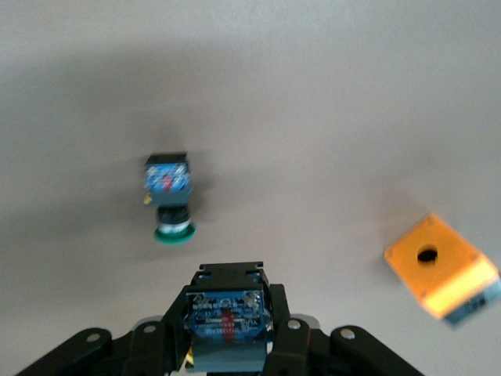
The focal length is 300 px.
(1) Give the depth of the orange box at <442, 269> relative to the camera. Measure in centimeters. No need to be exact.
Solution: 29 cm.
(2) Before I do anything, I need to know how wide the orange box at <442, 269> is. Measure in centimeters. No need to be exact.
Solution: 7 cm.
